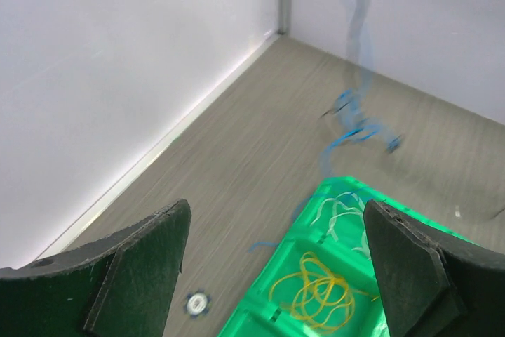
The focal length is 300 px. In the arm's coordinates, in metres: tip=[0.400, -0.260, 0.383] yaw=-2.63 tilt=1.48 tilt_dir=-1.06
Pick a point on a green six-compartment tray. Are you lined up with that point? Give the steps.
Green six-compartment tray: pixel (259, 319)
Going straight down, the gripper lands at: (278, 312)
Offset right in the image ≈ -0.024 m
Offset up in the image ≈ -0.006 m
Image right, in the arm's axes = (cos(yaw), sin(yaw)) = (cos(-2.63), sin(-2.63)) = (-0.872, -0.490)
Image up, in the arm's axes = (-sin(yaw), cos(yaw)) = (0.490, -0.872)
Move = offset right × image right + offset up × image up = -0.024 × (-0.872, -0.490) + (-0.006) × (0.490, -0.872) = (0.018, 0.017) m
Goal = tip + move = (0.400, -0.260) + (0.018, 0.017) = (0.418, -0.243) m
Distance to move = √(0.018² + 0.017²) = 0.025 m
Lined up (within 0.02 m)? 0.025 ≥ 0.02, so no
